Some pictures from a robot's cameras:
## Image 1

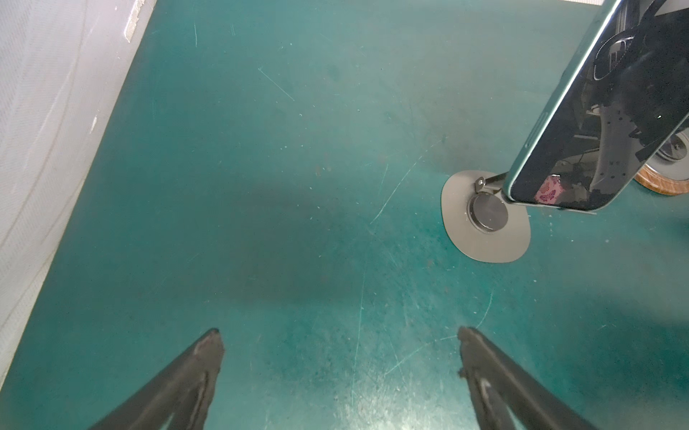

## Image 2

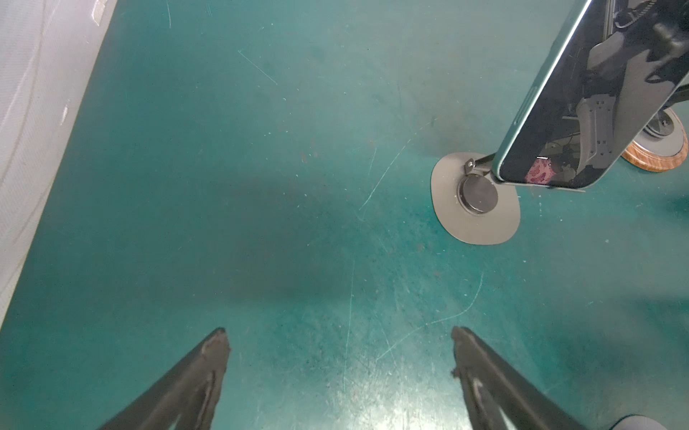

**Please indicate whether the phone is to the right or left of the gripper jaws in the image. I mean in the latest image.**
right

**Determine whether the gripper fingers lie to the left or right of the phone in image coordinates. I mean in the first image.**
left

